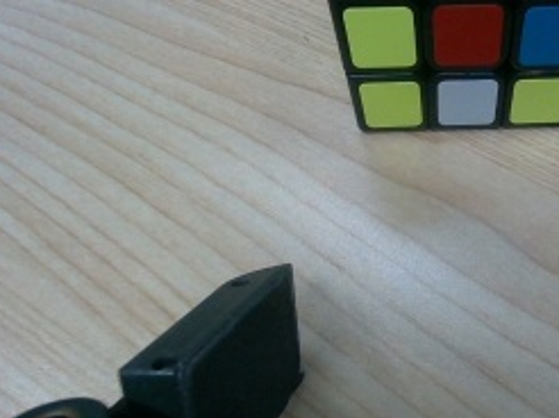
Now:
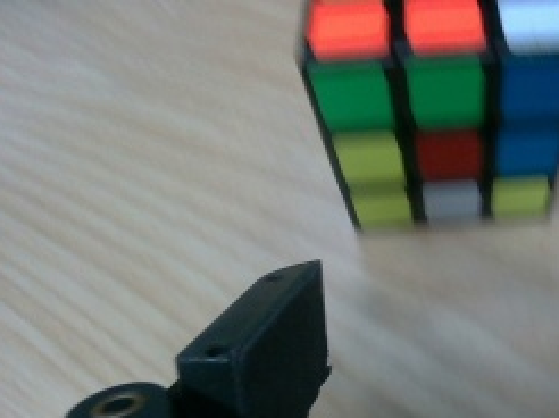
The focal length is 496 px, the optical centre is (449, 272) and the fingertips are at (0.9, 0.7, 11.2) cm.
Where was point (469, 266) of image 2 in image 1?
[482, 169]
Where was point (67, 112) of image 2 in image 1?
[52, 3]
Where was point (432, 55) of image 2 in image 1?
out of view
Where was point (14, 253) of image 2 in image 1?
out of view
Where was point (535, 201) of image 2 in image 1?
[557, 108]
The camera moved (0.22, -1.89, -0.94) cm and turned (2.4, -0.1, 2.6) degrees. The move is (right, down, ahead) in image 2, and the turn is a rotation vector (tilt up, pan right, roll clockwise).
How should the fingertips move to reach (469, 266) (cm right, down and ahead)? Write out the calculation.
Match in image 1: (482, 169)
Lens distortion: small
Without the rotation = (482, 169) rotated by (-2.4, 0.1, -2.6) degrees = (478, 189)
Shift in y = 189 - 266 = -77 px
Pixels from centre = 189 - 272 = -83 px
Depth = (focal length × move down - pixels from centre × move ahead) / shift = (496 × (-1.89) - (-83) × (-0.94)) / (-77) = (-937.44 - 78.02) / (-77) = -1015.46 / (-77) = 13.2 cm
Right of the camera = (x - centre x) × depth / focal length = (469 - 449) × 13.2 / 496 = 0.5 cm
Down from the camera = (y - centre y) × depth / focal length = (266 - 272) × 13.2 / 496 = -0.2 cm
Offset = (right, down, depth) - fingertips = (0.5, -0.2, 13.2) - (0.9, 0.7, 11.2) = (-0.4, -0.9, 2.0) cm
Would the fingertips close on that exact spot? no
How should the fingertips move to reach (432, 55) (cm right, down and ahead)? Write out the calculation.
Match in image 1: out of view, so can't triangulate
Estimated depth ≈ 9.4 cm
Right of the camera = (x - centre x) × depth / focal length = (432 - 449) × 9.4 / 496 = -0.3 cm
Down from the camera = (y - centre y) × depth / focal length = (55 - 272) × 9.4 / 496 = -4.1 cm
Offset = (right, down, depth) - fingertips = (-0.3, -4.1, 9.4) - (0.9, 0.7, 11.2) = (-1.2, -4.8, -1.8) cm
Would the fingertips close on that exact spot? no
